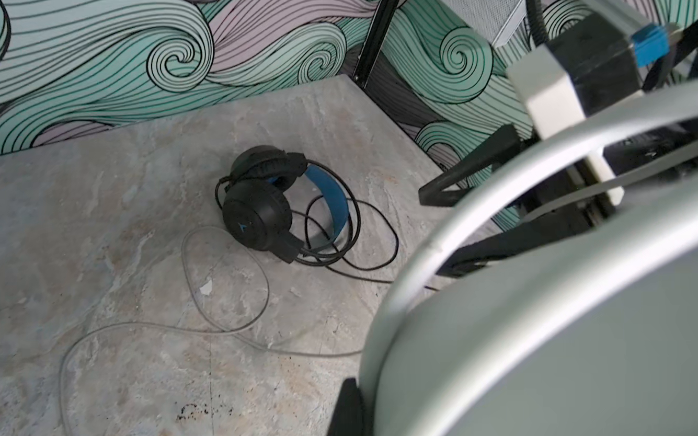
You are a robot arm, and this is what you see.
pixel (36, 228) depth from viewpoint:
47.2 centimeters
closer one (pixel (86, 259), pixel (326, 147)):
pixel (86, 259)
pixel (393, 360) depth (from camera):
8.2 centimeters
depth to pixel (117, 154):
56.7 centimeters
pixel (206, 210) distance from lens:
56.4 centimeters
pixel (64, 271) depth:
45.7 centimeters
